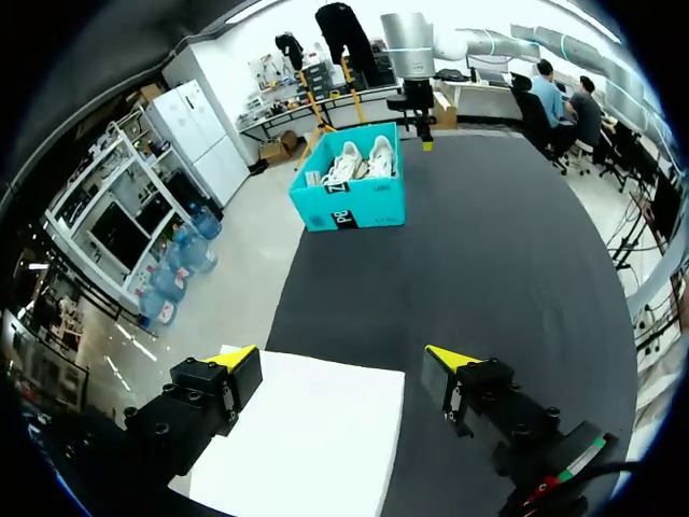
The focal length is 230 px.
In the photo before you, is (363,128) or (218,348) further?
(218,348)

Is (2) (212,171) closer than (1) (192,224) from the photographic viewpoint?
No

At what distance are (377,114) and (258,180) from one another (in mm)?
1990

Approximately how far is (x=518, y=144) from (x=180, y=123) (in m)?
3.234

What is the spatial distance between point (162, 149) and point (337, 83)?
231.0 centimetres

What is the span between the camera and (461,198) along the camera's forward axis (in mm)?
592

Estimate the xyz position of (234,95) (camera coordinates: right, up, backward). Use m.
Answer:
(-1.640, 2.556, -2.450)

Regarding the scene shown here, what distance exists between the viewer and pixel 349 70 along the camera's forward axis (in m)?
1.895

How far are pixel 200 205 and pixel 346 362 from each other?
9.164ft

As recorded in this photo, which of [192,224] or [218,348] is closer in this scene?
[218,348]

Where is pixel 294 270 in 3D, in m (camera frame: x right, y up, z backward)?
(-0.128, -0.019, -0.601)

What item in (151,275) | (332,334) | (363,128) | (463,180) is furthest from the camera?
(151,275)

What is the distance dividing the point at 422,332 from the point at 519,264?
29.2cm

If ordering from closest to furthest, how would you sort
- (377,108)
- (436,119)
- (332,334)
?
(332,334) → (436,119) → (377,108)

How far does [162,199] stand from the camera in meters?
1.912

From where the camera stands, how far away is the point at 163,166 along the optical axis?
1.987m

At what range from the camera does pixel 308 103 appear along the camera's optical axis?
238.4 cm

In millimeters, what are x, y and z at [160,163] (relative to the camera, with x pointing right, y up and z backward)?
(-2258, 1255, -1946)

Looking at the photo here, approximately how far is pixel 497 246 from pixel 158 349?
259.4 centimetres

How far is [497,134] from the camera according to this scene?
2.592ft

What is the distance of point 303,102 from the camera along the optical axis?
7.932ft

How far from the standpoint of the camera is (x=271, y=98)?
266.8 centimetres

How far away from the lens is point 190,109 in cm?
191.9
